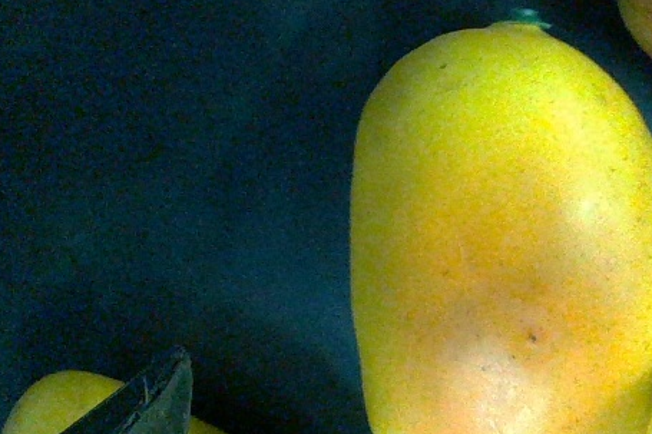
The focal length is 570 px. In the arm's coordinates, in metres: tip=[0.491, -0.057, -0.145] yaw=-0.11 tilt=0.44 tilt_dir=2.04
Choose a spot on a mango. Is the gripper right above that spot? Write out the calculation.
Mango: pixel (519, 238)
Going straight down, the gripper lands at: (423, 372)
Error right in the picture ~ 0.015 m
Error up in the picture ~ 0.026 m
Picture right, in the arm's axes = (cos(yaw), sin(yaw)) = (cos(-0.11), sin(-0.11)) = (0.994, -0.110)
Picture up, in the arm's axes = (-sin(yaw), cos(yaw)) = (0.110, 0.994)
Move = error right * picture right + error up * picture up = 0.015 * (0.994, -0.110) + 0.026 * (0.110, 0.994) = (0.018, 0.024) m
Target = tip + move = (0.491, -0.057) + (0.018, 0.024) = (0.509, -0.033) m
Distance to move = sqrt(0.018**2 + 0.024**2) = 0.030 m
Lined up (within 0.02 m)? 0.030 >= 0.02, so no
